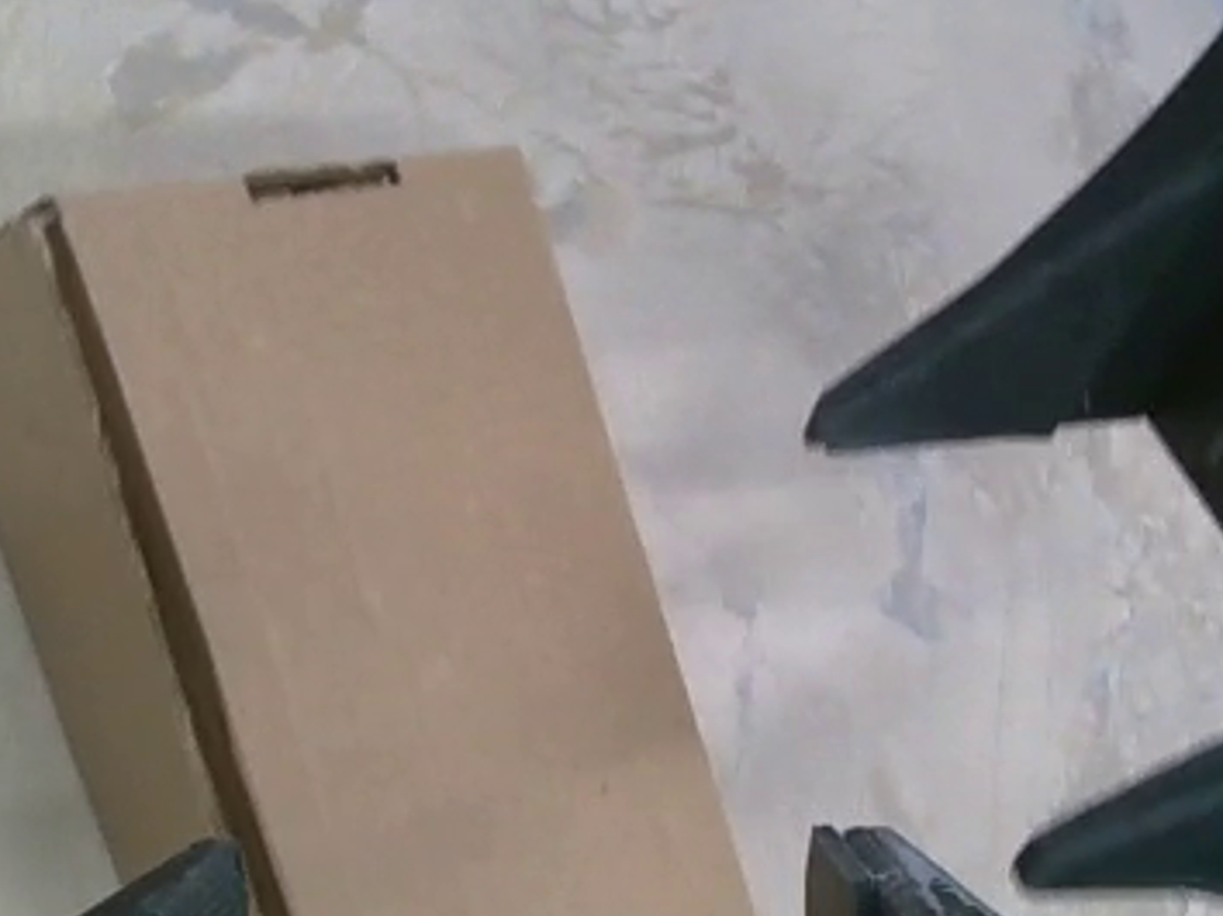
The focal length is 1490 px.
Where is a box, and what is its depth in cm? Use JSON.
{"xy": [264, 361], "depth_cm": 21.5}
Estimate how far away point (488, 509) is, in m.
0.243
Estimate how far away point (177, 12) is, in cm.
27.2
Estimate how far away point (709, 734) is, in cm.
35.3
